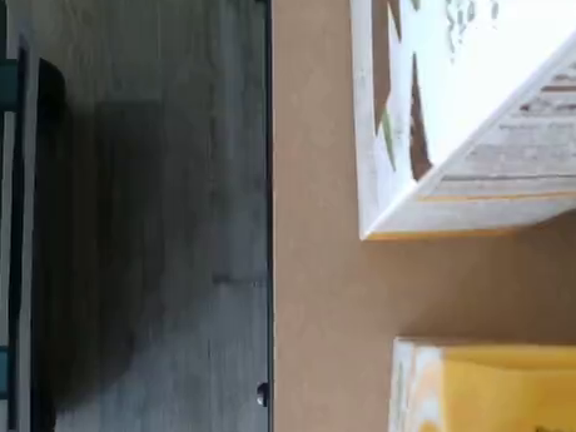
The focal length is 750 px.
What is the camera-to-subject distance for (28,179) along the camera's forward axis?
28.64 inches

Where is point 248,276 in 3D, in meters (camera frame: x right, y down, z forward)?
(-0.052, 0.080, 1.004)

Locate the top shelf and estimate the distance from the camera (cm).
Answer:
(318, 269), 26.0 cm

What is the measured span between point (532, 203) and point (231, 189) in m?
0.85

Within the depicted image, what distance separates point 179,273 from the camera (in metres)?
1.00

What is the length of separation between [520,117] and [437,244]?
165 millimetres

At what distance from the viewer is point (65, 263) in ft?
3.29

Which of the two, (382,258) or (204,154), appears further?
(204,154)

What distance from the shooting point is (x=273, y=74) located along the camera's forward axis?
0.888 ft

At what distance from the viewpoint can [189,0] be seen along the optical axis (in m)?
1.06

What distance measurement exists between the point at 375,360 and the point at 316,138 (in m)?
0.08

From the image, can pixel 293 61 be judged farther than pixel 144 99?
No

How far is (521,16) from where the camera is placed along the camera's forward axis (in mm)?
81

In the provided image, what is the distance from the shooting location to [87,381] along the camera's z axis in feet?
3.22

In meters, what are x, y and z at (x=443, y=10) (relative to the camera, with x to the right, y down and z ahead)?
(0.023, -0.031, 0.113)

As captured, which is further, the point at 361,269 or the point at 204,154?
the point at 204,154

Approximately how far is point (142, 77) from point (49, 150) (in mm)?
157

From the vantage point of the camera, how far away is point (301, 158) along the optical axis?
0.872 feet
